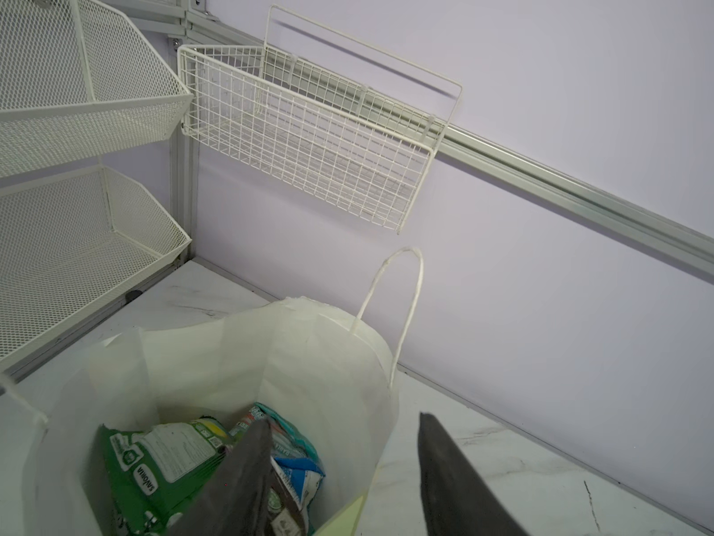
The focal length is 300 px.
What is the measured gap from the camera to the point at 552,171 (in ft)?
1.235

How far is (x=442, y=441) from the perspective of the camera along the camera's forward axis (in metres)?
0.080

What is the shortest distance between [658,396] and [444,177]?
46.7cm

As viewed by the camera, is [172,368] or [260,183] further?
[260,183]

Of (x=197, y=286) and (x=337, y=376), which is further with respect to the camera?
(x=197, y=286)

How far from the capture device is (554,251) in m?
0.438

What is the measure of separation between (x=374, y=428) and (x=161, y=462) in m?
0.170

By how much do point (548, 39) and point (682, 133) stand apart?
17.2cm

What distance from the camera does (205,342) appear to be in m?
0.237

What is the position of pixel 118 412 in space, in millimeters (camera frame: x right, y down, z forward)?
(-186, 105, 227)

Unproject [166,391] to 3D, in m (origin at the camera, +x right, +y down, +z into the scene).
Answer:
(-0.172, 0.103, 0.264)

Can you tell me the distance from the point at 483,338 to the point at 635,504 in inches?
14.71

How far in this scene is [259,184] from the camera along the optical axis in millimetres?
525

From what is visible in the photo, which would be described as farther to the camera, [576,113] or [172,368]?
[576,113]

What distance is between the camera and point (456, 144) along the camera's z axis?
389 mm

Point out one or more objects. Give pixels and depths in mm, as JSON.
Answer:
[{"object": "green packet", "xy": [150, 463], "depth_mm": 226}, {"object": "dark wrapper", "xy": [284, 515], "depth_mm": 279}, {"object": "paper bag", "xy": [288, 362], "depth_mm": 324}]

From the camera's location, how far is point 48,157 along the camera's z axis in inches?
8.39

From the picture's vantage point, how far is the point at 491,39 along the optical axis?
34.3 cm
